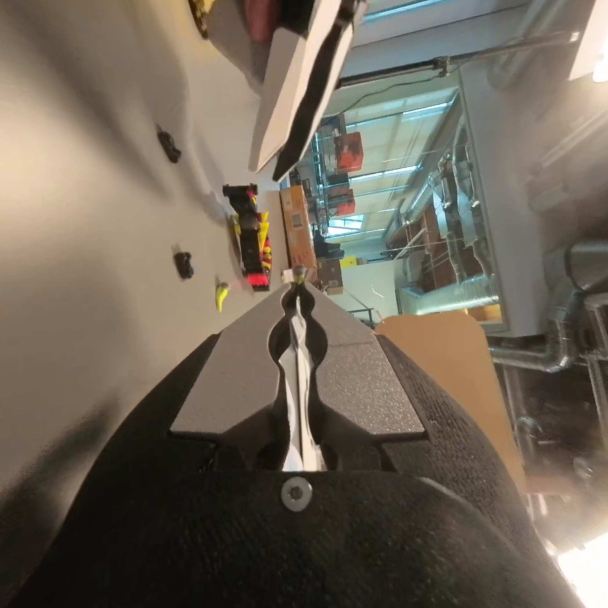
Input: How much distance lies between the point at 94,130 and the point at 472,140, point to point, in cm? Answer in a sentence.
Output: The segment joining the point at 94,130 and the point at 472,140 has a length of 373.9 cm.
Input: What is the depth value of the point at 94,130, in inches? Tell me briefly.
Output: The point at 94,130 sits 3.8 in from the camera.
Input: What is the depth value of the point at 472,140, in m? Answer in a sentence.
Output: The range from the camera to the point at 472,140 is 2.895 m.
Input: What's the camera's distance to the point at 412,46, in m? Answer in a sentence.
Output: In this image, the depth of the point at 412,46 is roughly 2.862 m.
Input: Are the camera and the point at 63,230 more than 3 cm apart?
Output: yes
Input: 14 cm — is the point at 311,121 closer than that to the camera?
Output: no
